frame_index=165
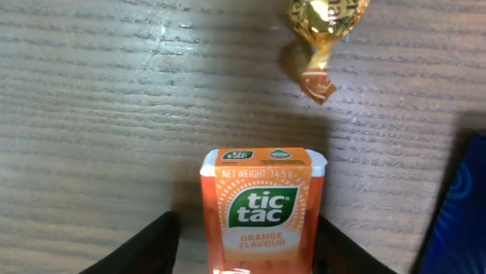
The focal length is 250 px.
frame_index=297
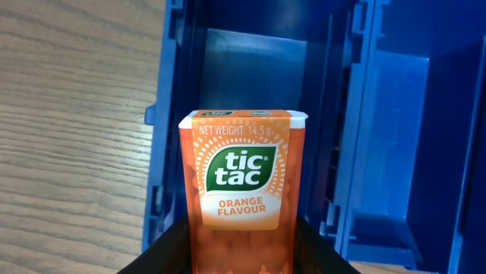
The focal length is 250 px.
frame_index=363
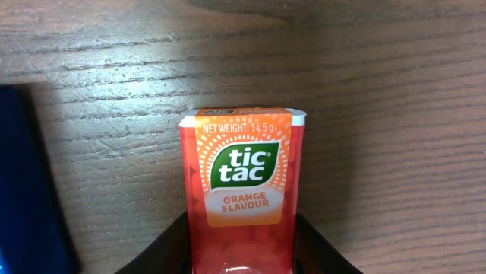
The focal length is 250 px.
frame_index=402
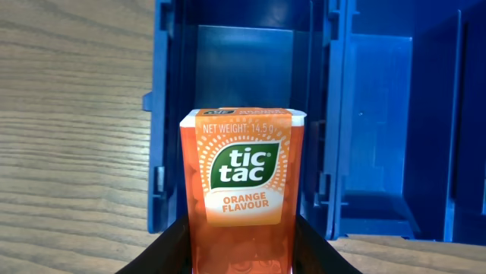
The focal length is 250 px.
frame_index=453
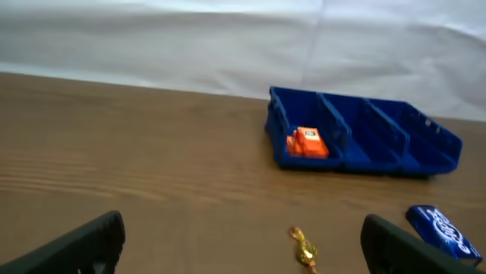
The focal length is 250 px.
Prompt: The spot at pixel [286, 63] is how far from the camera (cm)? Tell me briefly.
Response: The depth is 57.0 centimeters.

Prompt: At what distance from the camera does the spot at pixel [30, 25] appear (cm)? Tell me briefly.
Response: I'd say 49.9 centimeters.

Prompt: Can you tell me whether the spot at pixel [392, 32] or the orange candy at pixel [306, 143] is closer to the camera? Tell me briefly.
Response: That would be the orange candy at pixel [306, 143].

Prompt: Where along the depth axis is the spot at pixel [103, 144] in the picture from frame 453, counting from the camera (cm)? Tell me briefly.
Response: Close to 38.7 centimeters.

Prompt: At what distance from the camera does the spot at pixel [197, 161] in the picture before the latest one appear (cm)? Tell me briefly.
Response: I'd estimate 7.6 centimeters.

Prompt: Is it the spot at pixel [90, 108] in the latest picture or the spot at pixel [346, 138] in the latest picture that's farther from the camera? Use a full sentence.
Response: I'd go with the spot at pixel [90, 108] in the latest picture.

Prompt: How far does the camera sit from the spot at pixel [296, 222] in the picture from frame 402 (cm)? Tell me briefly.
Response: It's 8.4 centimeters away.

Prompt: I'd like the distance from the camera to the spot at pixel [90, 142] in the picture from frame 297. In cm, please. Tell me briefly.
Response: It's about 19.4 centimeters away.

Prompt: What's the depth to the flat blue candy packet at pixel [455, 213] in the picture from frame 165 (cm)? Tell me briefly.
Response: Maybe 8.3 centimeters.

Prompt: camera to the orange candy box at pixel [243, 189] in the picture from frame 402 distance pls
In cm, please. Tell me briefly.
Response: 7.8 centimeters, roughly.

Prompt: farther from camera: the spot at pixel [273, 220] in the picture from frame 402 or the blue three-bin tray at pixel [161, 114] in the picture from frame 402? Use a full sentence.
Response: The blue three-bin tray at pixel [161, 114] in the picture from frame 402 is further.

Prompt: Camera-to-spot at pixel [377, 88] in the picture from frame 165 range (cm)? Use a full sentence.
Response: The spot at pixel [377, 88] in the picture from frame 165 sits about 7.6 centimeters away.

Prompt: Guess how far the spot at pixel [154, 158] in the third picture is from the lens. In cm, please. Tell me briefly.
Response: Roughly 8.9 centimeters.

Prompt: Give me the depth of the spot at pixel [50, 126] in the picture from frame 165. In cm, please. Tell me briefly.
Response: 8.3 centimeters from the camera.

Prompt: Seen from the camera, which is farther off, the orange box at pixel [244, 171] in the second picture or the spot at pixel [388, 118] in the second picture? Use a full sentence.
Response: It would be the spot at pixel [388, 118] in the second picture.

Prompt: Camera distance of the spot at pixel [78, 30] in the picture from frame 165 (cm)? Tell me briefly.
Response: Maybe 7.4 centimeters.

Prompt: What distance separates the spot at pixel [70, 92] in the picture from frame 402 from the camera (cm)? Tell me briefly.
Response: Approximately 20.4 centimeters.

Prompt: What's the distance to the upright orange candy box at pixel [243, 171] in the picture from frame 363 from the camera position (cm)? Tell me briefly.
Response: About 7.5 centimeters.

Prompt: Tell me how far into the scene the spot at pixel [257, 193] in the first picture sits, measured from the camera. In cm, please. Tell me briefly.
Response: Looks like 7.1 centimeters.

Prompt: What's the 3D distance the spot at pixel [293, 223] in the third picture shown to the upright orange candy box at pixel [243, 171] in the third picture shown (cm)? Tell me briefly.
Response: That's roughly 2.5 centimeters.

